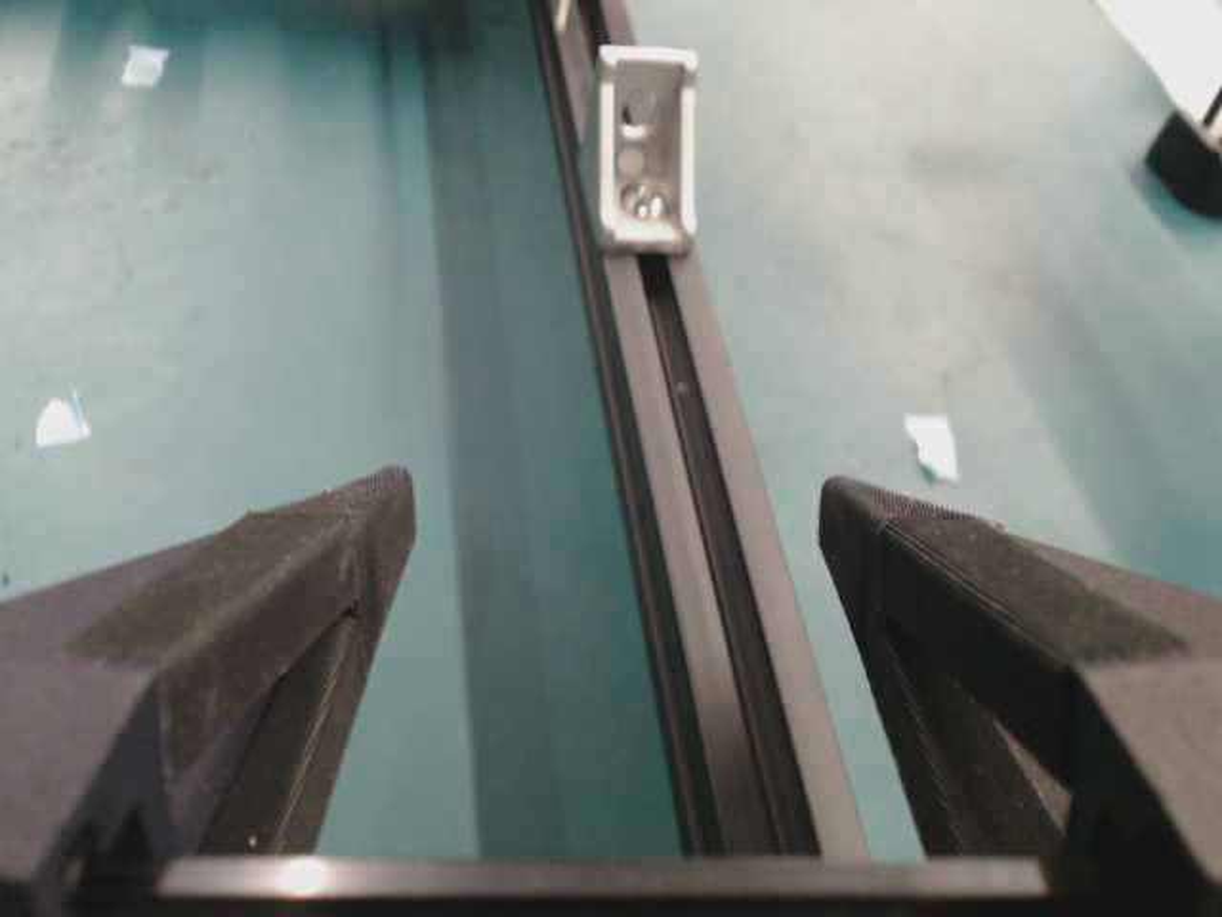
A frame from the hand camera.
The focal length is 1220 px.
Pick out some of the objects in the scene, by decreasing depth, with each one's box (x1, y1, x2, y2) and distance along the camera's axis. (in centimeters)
1. white paper scrap: [120, 44, 170, 88]; 31.4 cm
2. white paper scrap: [903, 415, 959, 481]; 26.6 cm
3. silver metal bracket: [582, 46, 697, 254]; 24.2 cm
4. white paper scrap: [34, 392, 92, 449]; 22.9 cm

